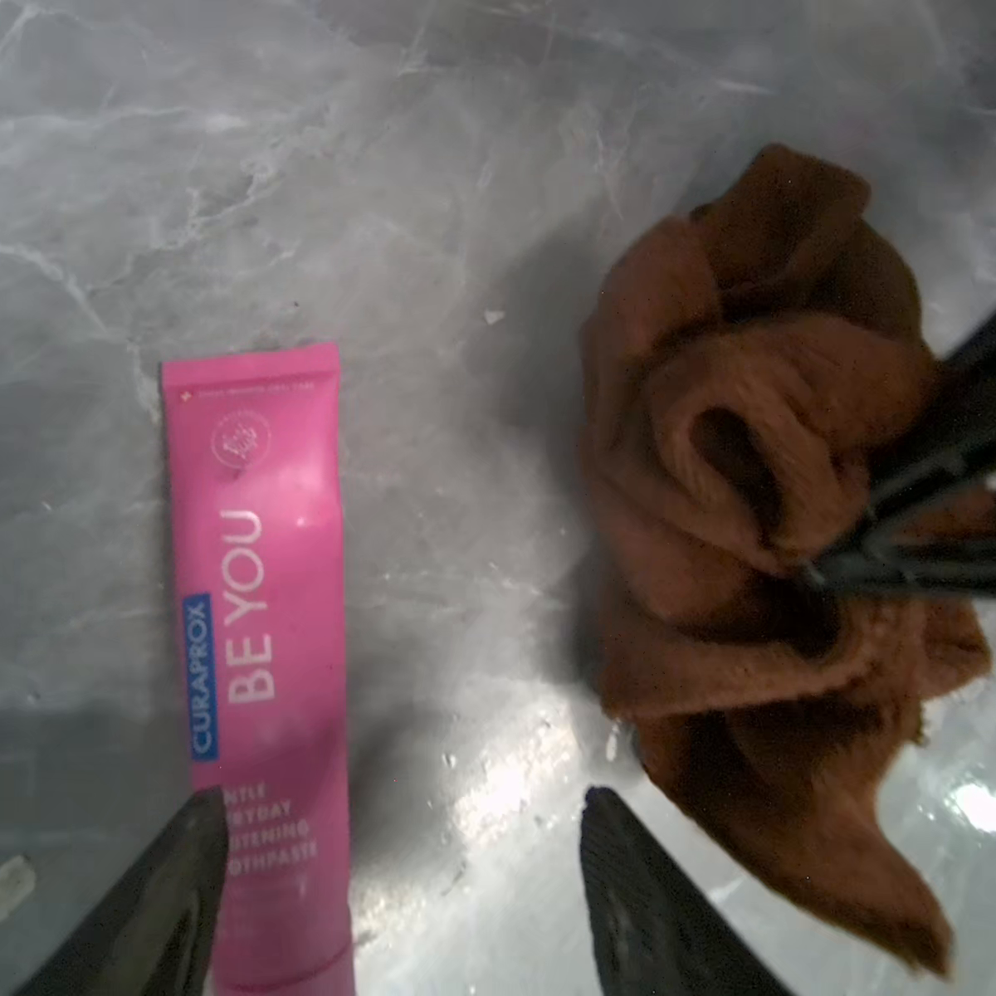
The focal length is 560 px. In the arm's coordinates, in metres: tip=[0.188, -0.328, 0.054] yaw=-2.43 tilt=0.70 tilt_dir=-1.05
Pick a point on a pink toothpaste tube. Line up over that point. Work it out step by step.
Pink toothpaste tube: pixel (253, 409)
Going straight down, the gripper lands at: (391, 755)
Error right in the image ≈ -0.035 m
Error up in the image ≈ 0.077 m
Image right, in the arm's axes = (cos(yaw), sin(yaw)) = (cos(-2.43), sin(-2.43)) = (-0.757, -0.653)
Image up, in the arm's axes = (-sin(yaw), cos(yaw)) = (0.653, -0.757)
Move = error right × image right + error up × image up = -0.035 × (-0.757, -0.653) + 0.077 × (0.653, -0.757) = (0.077, -0.035) m
Target = tip + move = (0.188, -0.328) + (0.077, -0.035) = (0.265, -0.363) m
Length of the move = √(0.077² + (-0.035)²) = 0.085 m
Lined up before the move (within 0.02 m)? 0.085 ≥ 0.02, so no
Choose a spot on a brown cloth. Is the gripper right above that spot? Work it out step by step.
Brown cloth: pixel (757, 358)
Going straight down, the gripper lands at: (391, 755)
Error right in the image ≈ 0.056 m
Error up in the image ≈ 0.072 m
Image right, in the arm's axes = (cos(yaw), sin(yaw)) = (cos(-2.43), sin(-2.43)) = (-0.757, -0.653)
Image up, in the arm's axes = (-sin(yaw), cos(yaw)) = (0.653, -0.757)
Move = error right × image right + error up × image up = 0.056 × (-0.757, -0.653) + 0.072 × (0.653, -0.757) = (0.005, -0.091) m
Target = tip + move = (0.188, -0.328) + (0.005, -0.091) = (0.193, -0.419) m
Length of the move = √(0.005² + (-0.091)²) = 0.091 m
Lined up (within 0.02 m)? 0.091 ≥ 0.02, so no
